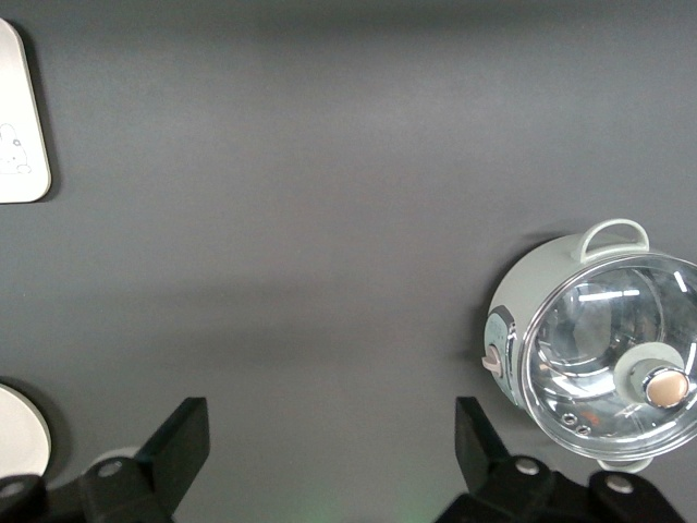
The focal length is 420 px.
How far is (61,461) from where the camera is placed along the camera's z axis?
0.644 m

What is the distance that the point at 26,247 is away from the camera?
56.8 cm

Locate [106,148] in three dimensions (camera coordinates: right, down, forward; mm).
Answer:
(-314, -147, 536)

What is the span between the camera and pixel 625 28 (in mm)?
495

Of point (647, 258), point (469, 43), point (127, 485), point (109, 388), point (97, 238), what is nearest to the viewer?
point (127, 485)

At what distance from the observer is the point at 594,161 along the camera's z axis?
0.530 m

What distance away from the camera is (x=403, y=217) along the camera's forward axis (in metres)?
0.550

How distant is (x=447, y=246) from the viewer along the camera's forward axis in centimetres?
55.8

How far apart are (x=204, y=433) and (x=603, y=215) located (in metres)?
0.561

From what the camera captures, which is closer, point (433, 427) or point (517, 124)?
point (517, 124)

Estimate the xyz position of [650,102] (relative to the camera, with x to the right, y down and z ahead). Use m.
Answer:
(0.368, -0.197, 0.513)

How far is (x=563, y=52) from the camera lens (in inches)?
19.77

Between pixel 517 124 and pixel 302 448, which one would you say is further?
pixel 302 448

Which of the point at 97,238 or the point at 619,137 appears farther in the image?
the point at 97,238

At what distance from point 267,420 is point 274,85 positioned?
463 mm

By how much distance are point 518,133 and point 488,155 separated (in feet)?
0.148

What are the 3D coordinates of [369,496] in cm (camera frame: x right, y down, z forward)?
(2.9, 36.1, 64.9)

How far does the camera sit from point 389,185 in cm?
54.1

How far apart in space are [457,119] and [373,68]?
4.78 inches

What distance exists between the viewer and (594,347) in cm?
55.9

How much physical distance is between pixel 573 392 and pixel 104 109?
678 millimetres

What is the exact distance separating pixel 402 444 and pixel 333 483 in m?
0.125

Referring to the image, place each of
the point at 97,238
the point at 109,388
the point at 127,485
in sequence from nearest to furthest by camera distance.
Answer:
1. the point at 127,485
2. the point at 97,238
3. the point at 109,388
